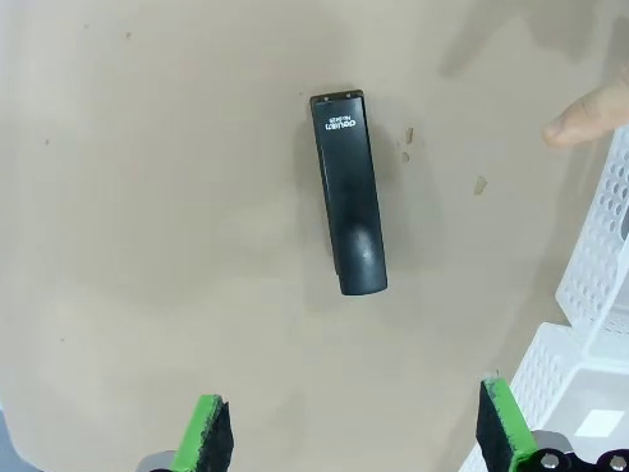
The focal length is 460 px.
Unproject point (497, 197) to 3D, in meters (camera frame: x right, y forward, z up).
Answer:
(0.125, 0.297, 0.027)

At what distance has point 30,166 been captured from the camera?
0.29m

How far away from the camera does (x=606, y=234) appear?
0.27 m

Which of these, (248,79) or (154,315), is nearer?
(248,79)

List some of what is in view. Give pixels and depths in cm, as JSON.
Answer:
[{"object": "black stapler", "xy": [348, 192], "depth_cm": 25.1}]

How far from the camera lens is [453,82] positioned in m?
0.27

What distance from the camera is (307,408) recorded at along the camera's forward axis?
36.4 centimetres

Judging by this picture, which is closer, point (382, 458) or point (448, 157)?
point (448, 157)

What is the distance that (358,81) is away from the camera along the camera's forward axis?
0.27 m

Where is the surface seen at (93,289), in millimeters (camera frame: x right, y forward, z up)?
(-171, 327, -39)

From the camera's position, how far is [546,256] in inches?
12.26

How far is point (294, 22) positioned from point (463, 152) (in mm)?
135

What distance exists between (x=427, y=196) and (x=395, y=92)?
7.1 cm

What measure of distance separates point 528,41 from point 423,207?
0.13 meters

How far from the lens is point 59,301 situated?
13.07 inches

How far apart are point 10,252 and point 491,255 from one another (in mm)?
372

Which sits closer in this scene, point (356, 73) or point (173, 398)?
point (356, 73)

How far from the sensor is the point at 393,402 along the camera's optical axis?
360 millimetres
